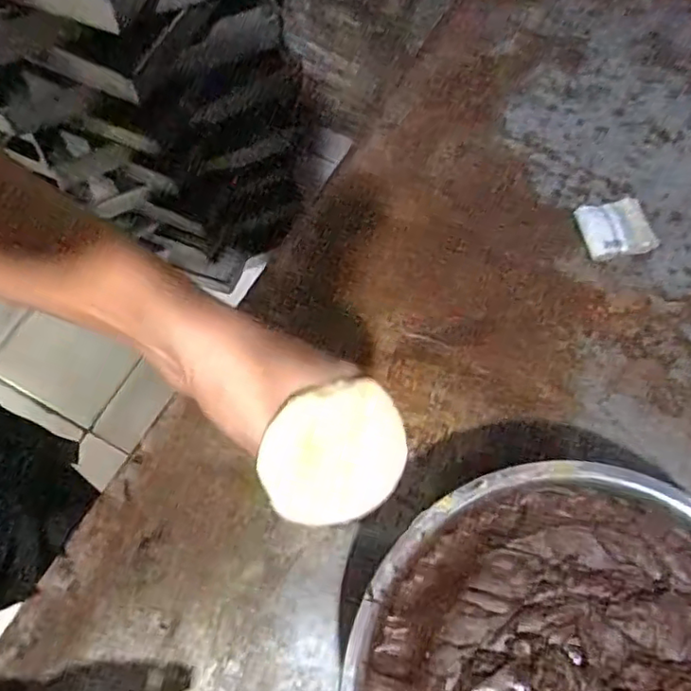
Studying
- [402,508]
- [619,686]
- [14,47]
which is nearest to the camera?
[619,686]

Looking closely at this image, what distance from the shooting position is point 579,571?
1.645 ft

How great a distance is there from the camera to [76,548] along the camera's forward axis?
1.963 feet

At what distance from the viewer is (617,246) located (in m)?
0.744

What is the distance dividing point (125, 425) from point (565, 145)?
1117 millimetres

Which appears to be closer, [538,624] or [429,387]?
[538,624]

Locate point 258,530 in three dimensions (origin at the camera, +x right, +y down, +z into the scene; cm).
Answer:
(-8.3, 17.7, 60.8)

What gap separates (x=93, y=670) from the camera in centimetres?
56.0

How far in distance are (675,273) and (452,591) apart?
47.3 cm

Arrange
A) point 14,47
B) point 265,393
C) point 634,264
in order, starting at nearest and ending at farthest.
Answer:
point 265,393 → point 634,264 → point 14,47

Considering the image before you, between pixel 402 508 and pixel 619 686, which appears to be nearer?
pixel 619 686

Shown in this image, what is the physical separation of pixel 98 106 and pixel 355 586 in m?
0.844

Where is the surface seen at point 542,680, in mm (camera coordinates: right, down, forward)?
(144, 245, 465)

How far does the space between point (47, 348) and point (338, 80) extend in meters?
0.911

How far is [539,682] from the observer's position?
46.4 cm

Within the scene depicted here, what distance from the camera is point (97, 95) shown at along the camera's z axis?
1006mm

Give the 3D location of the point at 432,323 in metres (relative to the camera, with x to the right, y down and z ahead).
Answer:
(0.096, -0.025, 0.706)

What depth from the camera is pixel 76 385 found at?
1.467 m

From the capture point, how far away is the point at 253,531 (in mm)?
607

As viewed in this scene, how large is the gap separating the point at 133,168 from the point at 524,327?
71.5 centimetres

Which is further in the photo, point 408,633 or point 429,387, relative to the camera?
point 429,387

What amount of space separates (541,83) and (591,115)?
0.264ft

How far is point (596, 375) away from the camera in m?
0.682
